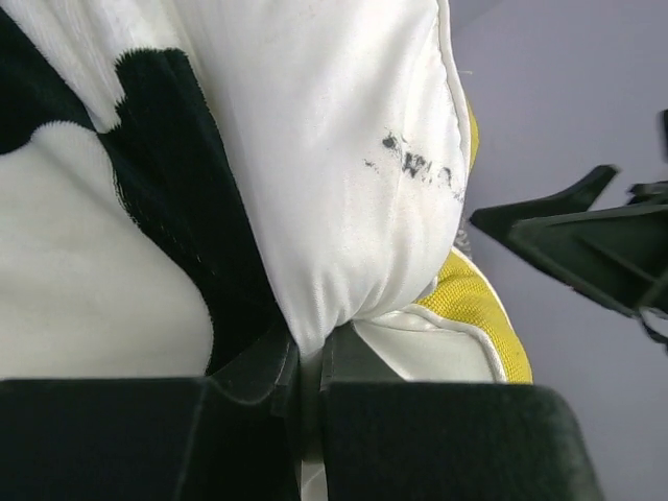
### Estimate how far from the lens the pillow at (344, 188) is. Use inches. A rough figure will do. Number only.
4

### What is the distance between the point at (593, 99) and the pillow at (344, 188), measured point to point in inches? A rough figure will do. Number only.
29

### Compute the depth difference, the point at (463, 32) minus the point at (420, 86). Use inches. A rough figure will do. Number only.
27

### Find the distance between the point at (327, 363) and the camera. Use inches. A rough figure will do. Number only.
3

